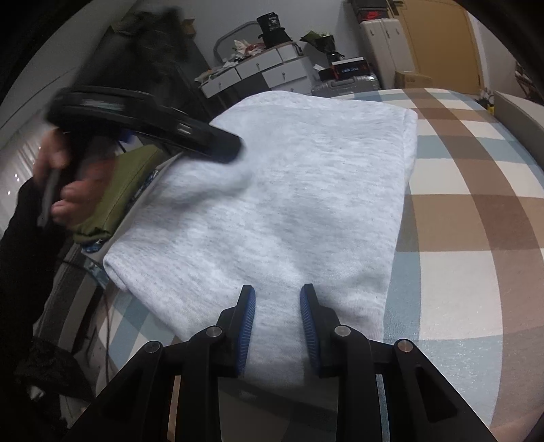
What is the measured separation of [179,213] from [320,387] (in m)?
0.154

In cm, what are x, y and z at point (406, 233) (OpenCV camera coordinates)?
(10.1, 0.0, 14.1)

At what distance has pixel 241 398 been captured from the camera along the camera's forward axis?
0.106 metres

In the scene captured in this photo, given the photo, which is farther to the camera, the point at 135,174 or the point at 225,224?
the point at 135,174

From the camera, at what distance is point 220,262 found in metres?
0.135

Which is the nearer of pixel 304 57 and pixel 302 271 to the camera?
pixel 302 271

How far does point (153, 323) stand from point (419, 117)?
1.498 ft

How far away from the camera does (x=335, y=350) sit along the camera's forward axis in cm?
6.7

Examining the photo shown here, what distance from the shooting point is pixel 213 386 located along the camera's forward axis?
0.171 feet

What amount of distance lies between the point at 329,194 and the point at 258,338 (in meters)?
0.098

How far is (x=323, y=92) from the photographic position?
43.41 inches

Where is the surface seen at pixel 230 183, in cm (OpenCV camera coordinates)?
(-3.6, -3.9, 15.8)

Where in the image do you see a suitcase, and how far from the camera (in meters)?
[347, 83], 0.992 meters

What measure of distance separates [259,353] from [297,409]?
4.3 cm

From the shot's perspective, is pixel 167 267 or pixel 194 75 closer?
pixel 167 267

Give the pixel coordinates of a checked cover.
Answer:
[469, 211]

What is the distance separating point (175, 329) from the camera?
11.4 centimetres

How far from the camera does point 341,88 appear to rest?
103.0 cm

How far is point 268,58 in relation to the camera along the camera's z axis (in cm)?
119.4
